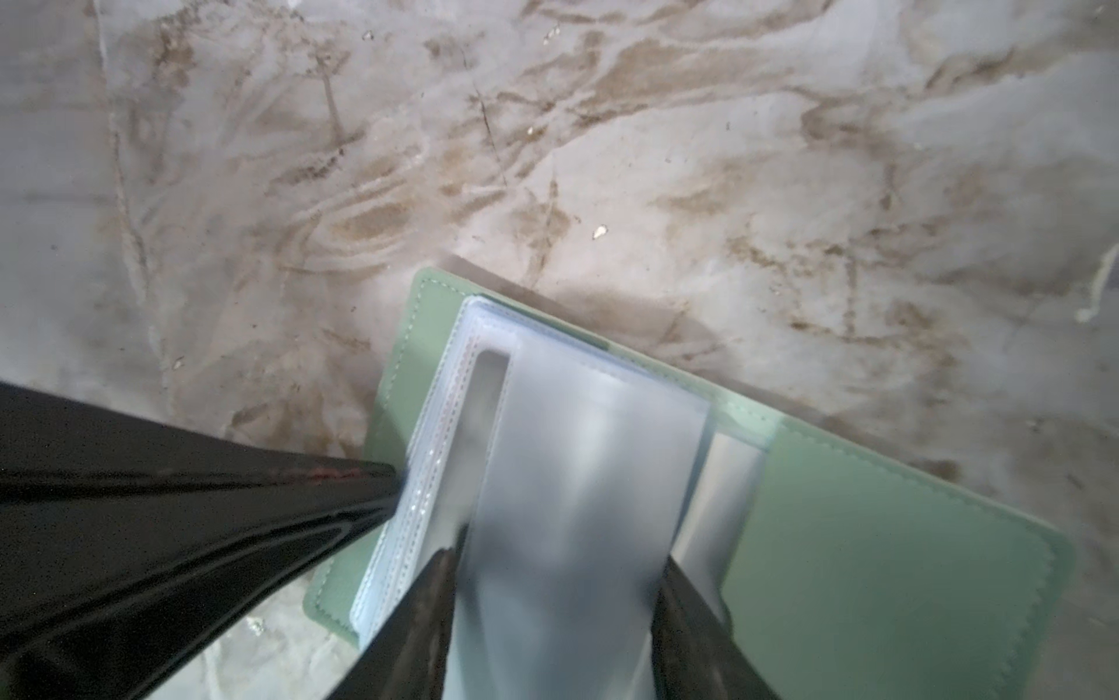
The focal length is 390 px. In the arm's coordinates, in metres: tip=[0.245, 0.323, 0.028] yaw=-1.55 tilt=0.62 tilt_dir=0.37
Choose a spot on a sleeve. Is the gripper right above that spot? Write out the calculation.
Sleeve: pixel (576, 454)
Where the gripper would land: (547, 569)
Error right in the image ≈ 0.009 m
Error up in the image ≈ 0.027 m
Image right, in the arm's axes = (cos(yaw), sin(yaw)) = (cos(-1.55), sin(-1.55)) = (0.021, -1.000)
Image up, in the arm's axes = (-sin(yaw), cos(yaw)) = (1.000, 0.021)
Move = error right × image right + error up × image up = 0.009 × (0.021, -1.000) + 0.027 × (1.000, 0.021) = (0.027, -0.008) m
Goal = tip + move = (0.245, 0.323) + (0.027, -0.008) = (0.272, 0.315) m
Length of the move = √(0.027² + (-0.008)²) = 0.028 m
Lined up (within 0.02 m)? 0.028 ≥ 0.02, so no
